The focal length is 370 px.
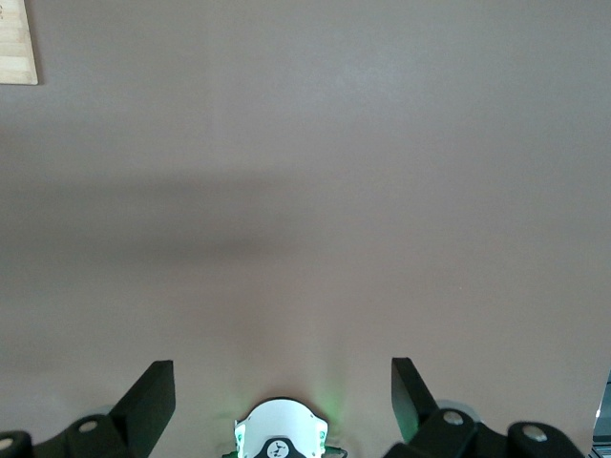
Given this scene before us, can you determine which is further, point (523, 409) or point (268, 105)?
point (523, 409)

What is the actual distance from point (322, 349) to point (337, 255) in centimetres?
19.4

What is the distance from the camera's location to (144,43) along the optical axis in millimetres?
546

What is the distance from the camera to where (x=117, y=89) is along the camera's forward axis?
0.56m

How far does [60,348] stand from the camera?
2.258 feet

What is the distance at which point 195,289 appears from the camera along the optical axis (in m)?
0.66

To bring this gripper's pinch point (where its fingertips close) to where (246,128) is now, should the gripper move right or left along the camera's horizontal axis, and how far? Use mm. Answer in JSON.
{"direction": "left", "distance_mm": 86}

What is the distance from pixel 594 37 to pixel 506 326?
0.51 metres

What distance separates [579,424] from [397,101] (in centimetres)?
78.2

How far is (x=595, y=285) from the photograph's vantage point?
0.69m

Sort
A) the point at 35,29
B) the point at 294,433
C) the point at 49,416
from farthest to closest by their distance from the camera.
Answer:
the point at 49,416, the point at 294,433, the point at 35,29

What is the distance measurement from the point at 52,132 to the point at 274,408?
624 millimetres

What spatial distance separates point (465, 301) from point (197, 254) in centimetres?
49.7

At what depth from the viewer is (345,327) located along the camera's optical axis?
695mm

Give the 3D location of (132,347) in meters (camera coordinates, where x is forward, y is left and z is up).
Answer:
(0.693, 0.332, -0.222)

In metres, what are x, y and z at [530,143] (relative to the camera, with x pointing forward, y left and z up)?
(0.607, -0.369, 0.144)

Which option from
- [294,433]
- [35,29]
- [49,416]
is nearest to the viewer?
[35,29]

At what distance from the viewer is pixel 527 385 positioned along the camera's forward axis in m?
0.75

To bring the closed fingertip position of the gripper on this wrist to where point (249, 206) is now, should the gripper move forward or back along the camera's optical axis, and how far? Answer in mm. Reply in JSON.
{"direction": "forward", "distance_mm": 459}

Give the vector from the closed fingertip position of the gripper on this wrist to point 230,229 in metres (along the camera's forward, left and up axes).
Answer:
(0.469, 0.121, 0.061)

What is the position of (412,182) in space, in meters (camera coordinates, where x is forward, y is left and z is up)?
(0.620, -0.176, 0.080)

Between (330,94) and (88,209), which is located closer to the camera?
(330,94)

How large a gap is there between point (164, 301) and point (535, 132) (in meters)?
0.70

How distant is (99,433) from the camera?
0.10 m

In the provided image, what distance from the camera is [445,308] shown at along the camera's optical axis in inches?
27.20

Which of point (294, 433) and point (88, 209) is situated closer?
point (88, 209)

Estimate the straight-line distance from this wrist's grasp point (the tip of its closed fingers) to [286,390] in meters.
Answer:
0.63
